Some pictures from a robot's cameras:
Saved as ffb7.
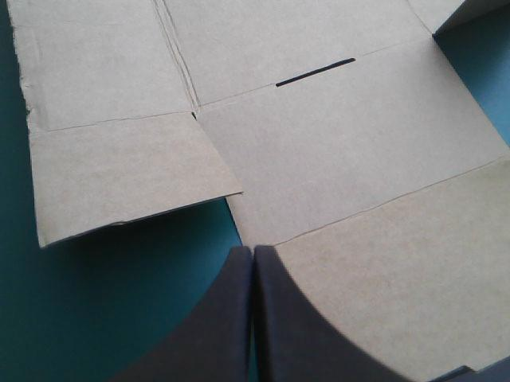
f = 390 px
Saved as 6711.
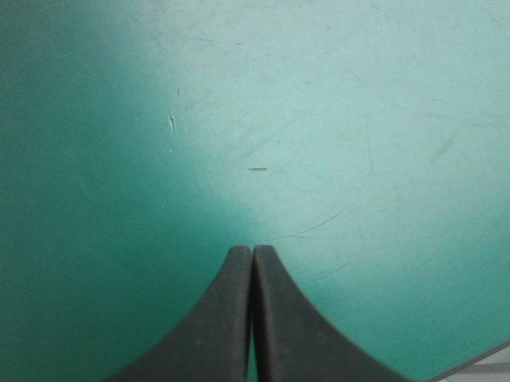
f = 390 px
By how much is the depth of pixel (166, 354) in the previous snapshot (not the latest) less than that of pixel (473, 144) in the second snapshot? 139 mm
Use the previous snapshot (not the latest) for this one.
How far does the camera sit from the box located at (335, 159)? Roughly 236 mm
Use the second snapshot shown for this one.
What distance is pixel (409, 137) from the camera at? Roughly 202 mm
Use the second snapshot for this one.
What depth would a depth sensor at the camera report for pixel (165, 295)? Roughly 184 mm
